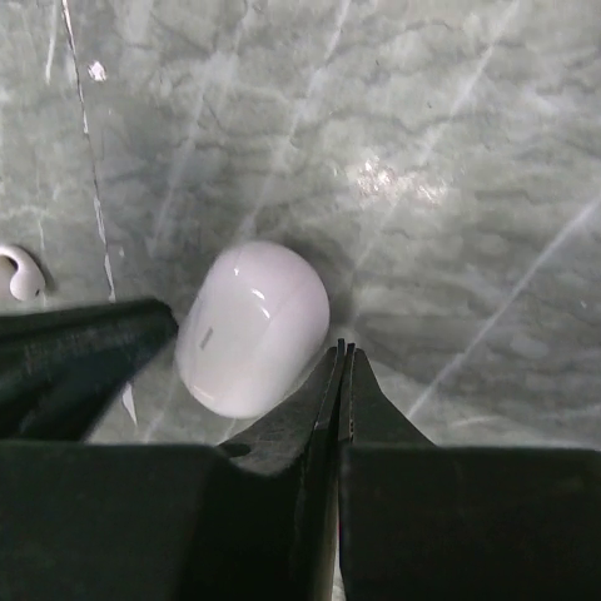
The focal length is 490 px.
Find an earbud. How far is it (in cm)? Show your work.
Location: (5, 274)
Opposite edges: (9, 246), (9, 297)
Apparent size = 297 − 246 = 51 px
Physical size ≈ 2.2 cm
Depth = focal length × physical size / apparent size = 490 × 2.2 / 51 = 21.1 cm
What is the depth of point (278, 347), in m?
0.142
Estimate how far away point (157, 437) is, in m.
0.226
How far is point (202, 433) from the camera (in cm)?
21.2
